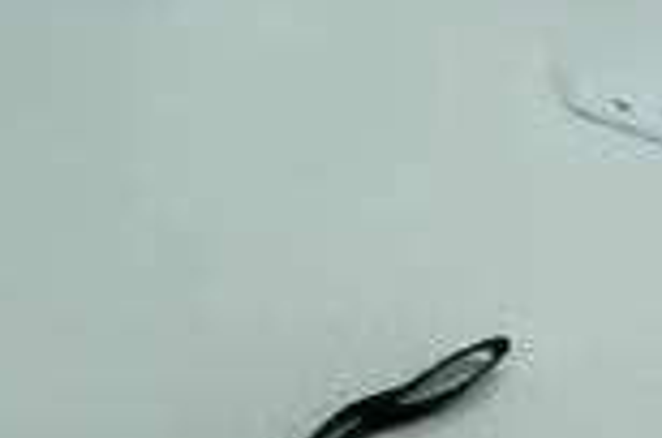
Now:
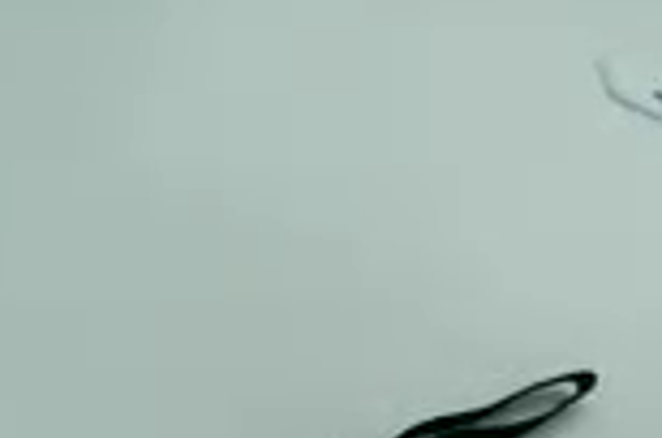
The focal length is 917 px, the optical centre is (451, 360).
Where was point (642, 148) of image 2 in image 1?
[620, 162]
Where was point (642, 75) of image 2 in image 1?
[608, 87]
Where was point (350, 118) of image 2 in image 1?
[322, 145]
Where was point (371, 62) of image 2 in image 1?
[344, 91]
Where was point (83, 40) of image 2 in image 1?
[58, 82]
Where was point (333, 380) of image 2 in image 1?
[302, 394]
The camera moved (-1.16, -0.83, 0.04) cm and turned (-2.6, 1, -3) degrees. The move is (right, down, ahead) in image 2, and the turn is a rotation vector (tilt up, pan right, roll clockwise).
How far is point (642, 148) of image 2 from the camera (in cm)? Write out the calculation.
In image 1: (620, 162)
Lens distortion: too large to triangulate
Depth by eye ≈ 39.1 cm
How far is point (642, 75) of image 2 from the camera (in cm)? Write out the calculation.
In image 1: (608, 87)
Lens distortion: too large to triangulate
Depth by eye ≈ 46.9 cm
